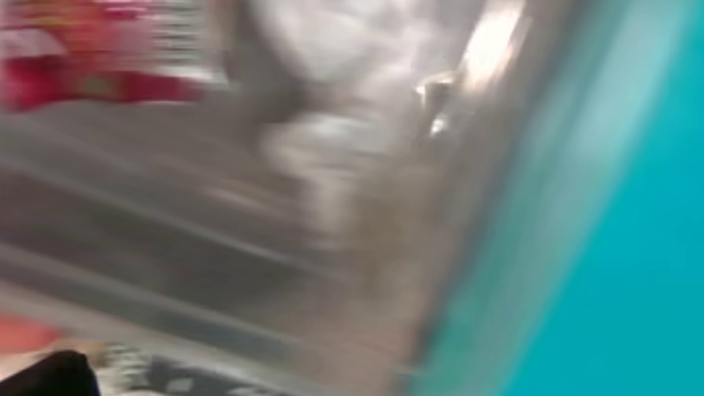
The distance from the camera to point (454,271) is 246mm.
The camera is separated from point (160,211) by 240mm.
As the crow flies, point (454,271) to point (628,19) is 112mm.
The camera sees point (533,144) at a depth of 232mm.
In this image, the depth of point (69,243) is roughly 238mm.
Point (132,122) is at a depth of 233mm.
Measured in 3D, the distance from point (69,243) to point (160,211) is 32mm.
